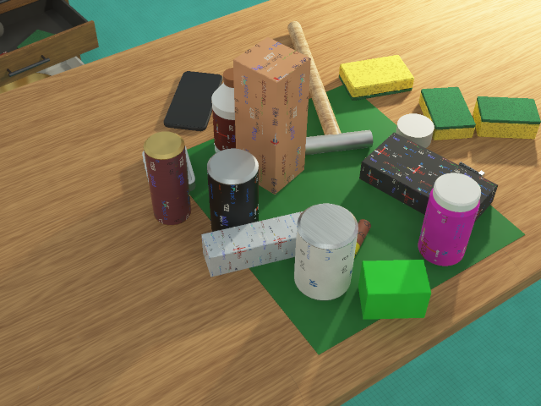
* **the can at (x=325, y=251) depth estimate:** 863 millimeters.
* **the surface at (x=302, y=267) depth estimate:** 907 millimeters.
* **the surface at (x=132, y=25) depth estimate:** 2983 millimeters.
* **the box at (x=272, y=110) depth estimate:** 957 millimeters.
